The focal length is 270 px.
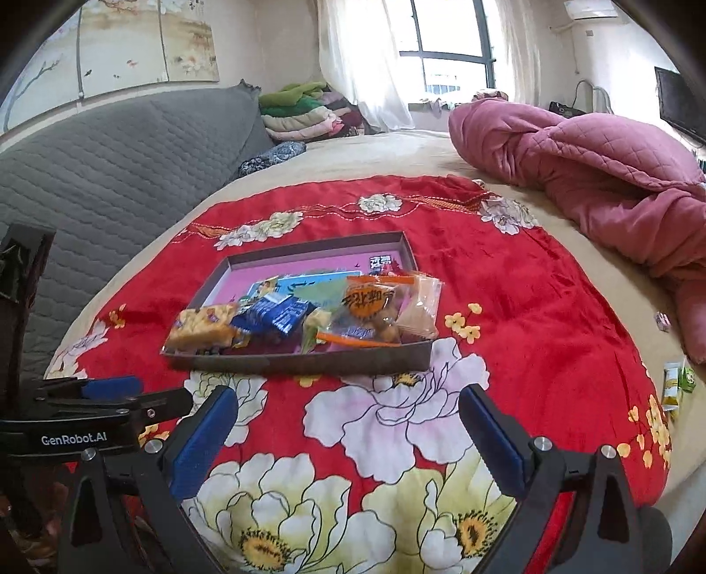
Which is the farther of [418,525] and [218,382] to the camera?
[218,382]

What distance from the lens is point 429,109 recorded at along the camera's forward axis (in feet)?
7.061

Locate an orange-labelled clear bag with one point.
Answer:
(375, 309)

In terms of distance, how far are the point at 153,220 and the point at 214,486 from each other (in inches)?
35.42

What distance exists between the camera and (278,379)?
0.252m

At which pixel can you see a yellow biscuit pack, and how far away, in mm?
(201,329), 260 mm

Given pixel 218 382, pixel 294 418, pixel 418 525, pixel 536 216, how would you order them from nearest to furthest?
pixel 418 525
pixel 294 418
pixel 218 382
pixel 536 216

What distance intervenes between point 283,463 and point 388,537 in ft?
0.328

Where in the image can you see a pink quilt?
[596, 177]

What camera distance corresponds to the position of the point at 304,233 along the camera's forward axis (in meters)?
0.490

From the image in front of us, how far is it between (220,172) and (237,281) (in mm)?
995

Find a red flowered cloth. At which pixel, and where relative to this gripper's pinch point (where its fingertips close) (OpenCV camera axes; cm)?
(508, 274), offset (21.3, -8.4, 19.1)

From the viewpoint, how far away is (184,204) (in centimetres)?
85.7

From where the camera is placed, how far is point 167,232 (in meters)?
0.722

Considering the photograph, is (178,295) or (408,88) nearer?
(178,295)

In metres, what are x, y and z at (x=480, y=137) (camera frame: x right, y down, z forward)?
(0.361, -0.474, 0.576)

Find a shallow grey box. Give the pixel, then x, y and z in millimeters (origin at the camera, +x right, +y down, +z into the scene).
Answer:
[309,360], at (-36, 46, 240)

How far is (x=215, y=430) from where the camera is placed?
0.284 feet

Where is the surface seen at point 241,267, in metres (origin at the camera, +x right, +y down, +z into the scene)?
(-0.188, -0.072, 0.438)

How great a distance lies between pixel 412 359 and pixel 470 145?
73.2cm

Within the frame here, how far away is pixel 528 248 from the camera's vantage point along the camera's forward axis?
0.376 metres

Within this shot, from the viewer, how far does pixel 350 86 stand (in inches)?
75.29

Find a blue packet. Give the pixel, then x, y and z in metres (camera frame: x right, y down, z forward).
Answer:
(272, 316), at (-0.075, 0.007, 0.253)
